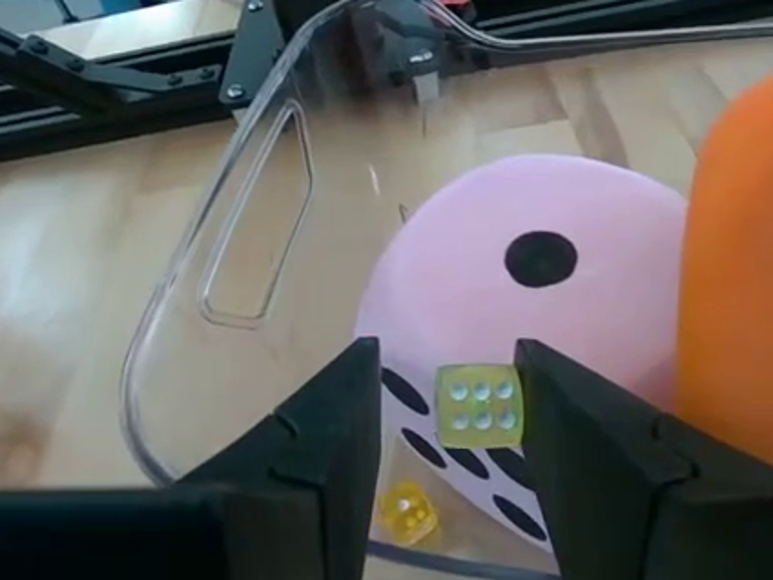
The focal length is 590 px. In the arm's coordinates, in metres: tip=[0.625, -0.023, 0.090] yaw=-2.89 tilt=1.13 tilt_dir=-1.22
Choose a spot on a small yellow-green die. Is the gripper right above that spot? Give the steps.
Small yellow-green die: pixel (478, 405)
Spot straight below the gripper: (495, 542)
Offset right in the image ≈ 0.004 m
Offset up in the image ≈ -0.010 m (measured in the arm's xy plane; from this camera angle, the point appears above the landing spot)
Image right, in the arm's axes = (cos(yaw), sin(yaw)) = (cos(-2.89), sin(-2.89)) = (-0.969, -0.249)
Image up, in the arm's axes = (-sin(yaw), cos(yaw)) = (0.249, -0.969)
Move = offset right × image right + offset up × image up = 0.004 × (-0.969, -0.249) + (-0.010) × (0.249, -0.969) = (-0.006, 0.009) m
New position = tip + move = (0.625, -0.023) + (-0.006, 0.009) = (0.619, -0.014) m
Length of the move = √((-0.006)² + 0.009²) = 0.011 m
Lined up (within 0.02 m)? 0.011 < 0.02, so yes
